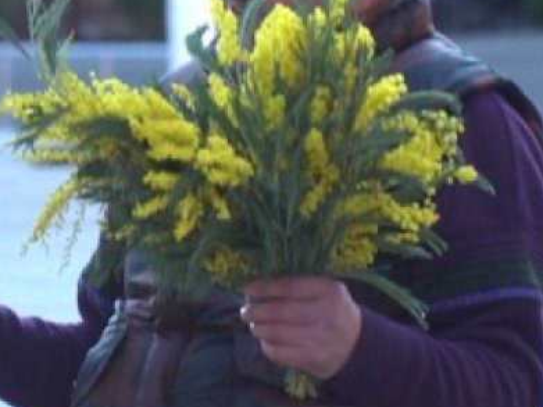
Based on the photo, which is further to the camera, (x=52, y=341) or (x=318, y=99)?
(x=52, y=341)

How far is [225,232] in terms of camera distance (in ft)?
22.1

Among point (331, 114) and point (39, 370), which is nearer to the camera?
point (331, 114)

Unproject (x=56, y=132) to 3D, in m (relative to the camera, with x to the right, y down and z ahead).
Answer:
(-0.24, -0.08, 6.92)

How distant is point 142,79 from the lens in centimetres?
707

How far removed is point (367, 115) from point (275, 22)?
163 millimetres

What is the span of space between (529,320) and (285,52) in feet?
2.90

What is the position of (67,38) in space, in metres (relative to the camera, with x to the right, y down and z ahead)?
(-0.24, -0.19, 7.26)

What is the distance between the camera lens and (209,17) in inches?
287

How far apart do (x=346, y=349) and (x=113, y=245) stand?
321 millimetres

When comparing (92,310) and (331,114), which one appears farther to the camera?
(92,310)

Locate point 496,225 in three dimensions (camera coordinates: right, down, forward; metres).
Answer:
(0.27, 0.03, 7.52)

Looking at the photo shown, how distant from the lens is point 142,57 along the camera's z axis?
37770mm

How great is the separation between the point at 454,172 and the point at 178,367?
881 mm

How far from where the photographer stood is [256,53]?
22.2 ft

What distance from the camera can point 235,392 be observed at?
24.8 ft

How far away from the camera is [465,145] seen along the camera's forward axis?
24.9ft

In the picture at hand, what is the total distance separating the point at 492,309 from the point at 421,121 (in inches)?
25.9

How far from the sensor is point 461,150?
7.51 meters

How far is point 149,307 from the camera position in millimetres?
7819

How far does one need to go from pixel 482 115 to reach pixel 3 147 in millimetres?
604
